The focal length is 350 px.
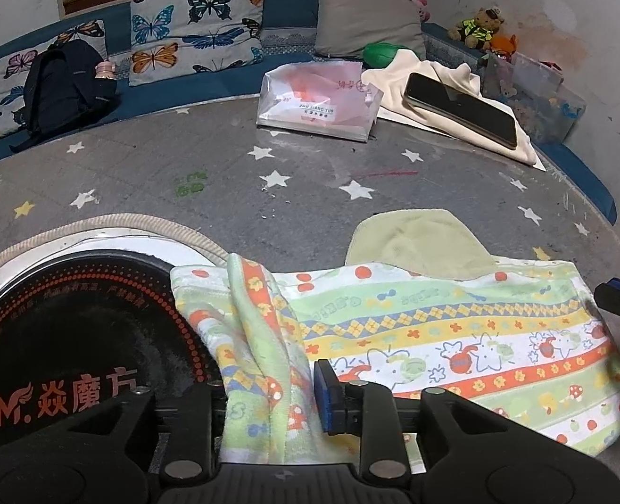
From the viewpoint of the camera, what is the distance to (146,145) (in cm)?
32.9

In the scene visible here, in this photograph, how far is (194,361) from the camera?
7.43 inches

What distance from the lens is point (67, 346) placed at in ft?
0.596

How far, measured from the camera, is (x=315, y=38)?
4.948 feet

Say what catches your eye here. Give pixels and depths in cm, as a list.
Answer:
- pale green cloth [411, 245]: 24.4 cm
- tissue pack [317, 103]: 34.2 cm
- grey star-print table [190, 151]: 32.3 cm
- phone [458, 111]: 40.3 cm
- round black induction cooker [62, 353]: 17.7 cm

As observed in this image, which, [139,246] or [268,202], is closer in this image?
[139,246]

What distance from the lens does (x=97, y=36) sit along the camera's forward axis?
110.6cm

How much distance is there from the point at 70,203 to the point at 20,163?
153mm

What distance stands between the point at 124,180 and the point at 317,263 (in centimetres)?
19.6

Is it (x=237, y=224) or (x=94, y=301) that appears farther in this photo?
(x=237, y=224)

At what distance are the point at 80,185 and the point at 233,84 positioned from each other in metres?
1.116

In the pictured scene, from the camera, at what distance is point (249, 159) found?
0.318 m

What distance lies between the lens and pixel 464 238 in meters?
0.251

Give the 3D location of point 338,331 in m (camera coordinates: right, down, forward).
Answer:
(0.015, 0.042, 0.181)

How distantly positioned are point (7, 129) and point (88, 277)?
1.348 m

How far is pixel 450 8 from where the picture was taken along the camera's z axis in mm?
1542

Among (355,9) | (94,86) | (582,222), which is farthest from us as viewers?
(355,9)

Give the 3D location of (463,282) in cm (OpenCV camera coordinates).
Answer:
(10.4, 1.9, 22.1)
